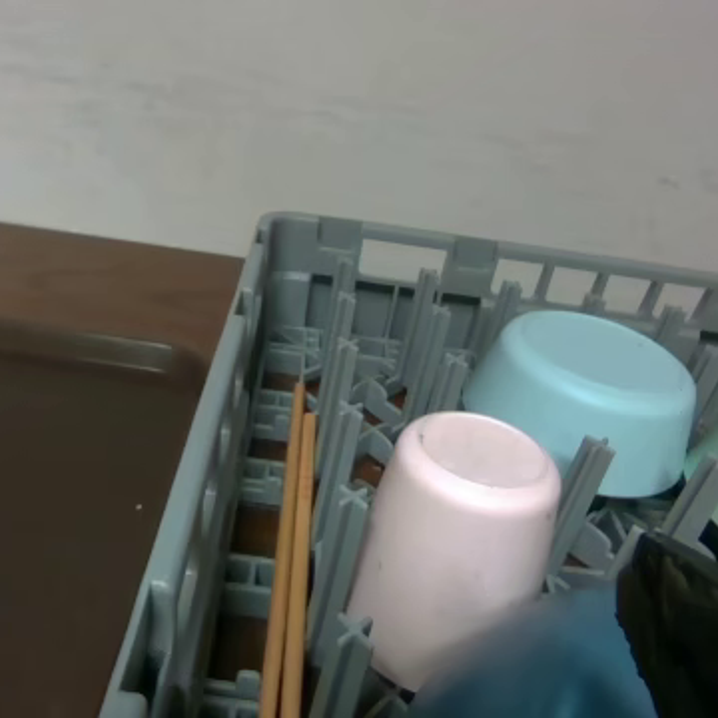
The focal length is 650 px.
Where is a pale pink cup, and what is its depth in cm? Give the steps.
Location: (451, 565)
Endpoints: (367, 533), (544, 576)
Size in pixels = √((544 - 367)² + (576 - 533)²) = 182 px
Actual size ≈ 6.0 cm
Distance from the camera = focal length × actual size / size in pixels = 650 × 6.0 / 182 = 21.4 cm
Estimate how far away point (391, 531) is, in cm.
22.0
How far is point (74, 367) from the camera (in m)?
0.430
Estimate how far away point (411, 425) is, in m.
0.236
